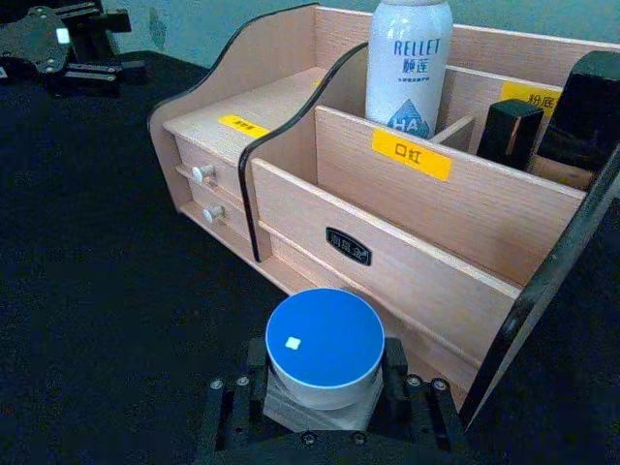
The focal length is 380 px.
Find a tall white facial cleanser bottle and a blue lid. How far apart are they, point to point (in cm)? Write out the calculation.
Tall white facial cleanser bottle: at (412, 29), depth ≈ 19.0 cm
Blue lid: at (325, 338), depth ≈ 15.1 cm
Difference across the image ≈ 15.1 cm
Depth difference = 19.0 − 15.1 = 3.9 cm
Straight-line distance = √(difference across the image² + depth difference²) = √(15.1² + 3.9²) = 15.6 cm
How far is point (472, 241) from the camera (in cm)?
21.1
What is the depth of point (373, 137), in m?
0.225
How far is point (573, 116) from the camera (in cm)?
16.6
